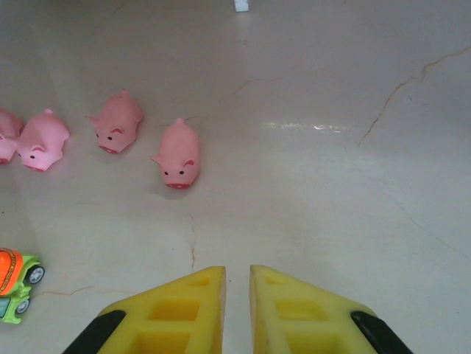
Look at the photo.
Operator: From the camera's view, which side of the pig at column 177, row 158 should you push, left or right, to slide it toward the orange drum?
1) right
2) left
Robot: 1
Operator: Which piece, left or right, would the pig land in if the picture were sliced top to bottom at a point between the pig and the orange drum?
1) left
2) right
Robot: 2
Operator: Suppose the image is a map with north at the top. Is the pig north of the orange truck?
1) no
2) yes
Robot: 2
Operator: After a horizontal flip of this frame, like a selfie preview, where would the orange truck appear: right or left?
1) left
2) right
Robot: 2
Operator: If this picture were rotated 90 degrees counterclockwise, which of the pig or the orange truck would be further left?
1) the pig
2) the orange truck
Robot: 1
